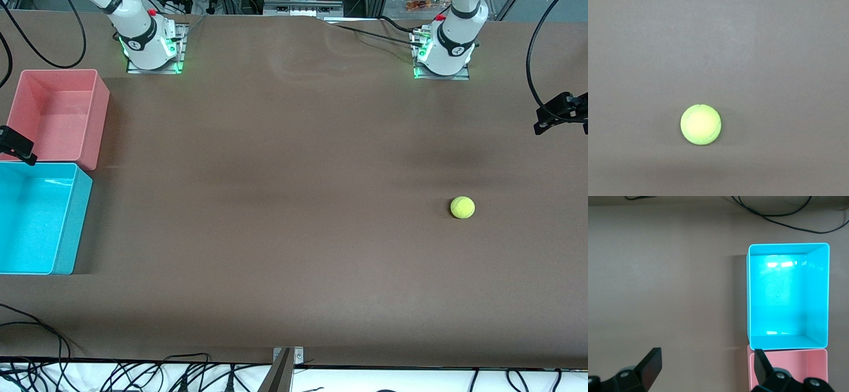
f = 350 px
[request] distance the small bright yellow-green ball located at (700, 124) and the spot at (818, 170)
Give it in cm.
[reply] 22.7 cm
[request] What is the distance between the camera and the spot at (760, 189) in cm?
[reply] 60.4 cm
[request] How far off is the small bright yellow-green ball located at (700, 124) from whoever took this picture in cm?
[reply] 55.1 cm
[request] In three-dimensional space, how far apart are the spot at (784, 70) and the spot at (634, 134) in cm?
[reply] 27.7 cm
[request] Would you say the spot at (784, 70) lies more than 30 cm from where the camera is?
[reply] yep
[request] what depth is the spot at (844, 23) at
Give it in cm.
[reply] 59.8 cm
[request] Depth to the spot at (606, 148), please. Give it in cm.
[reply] 59.7 cm
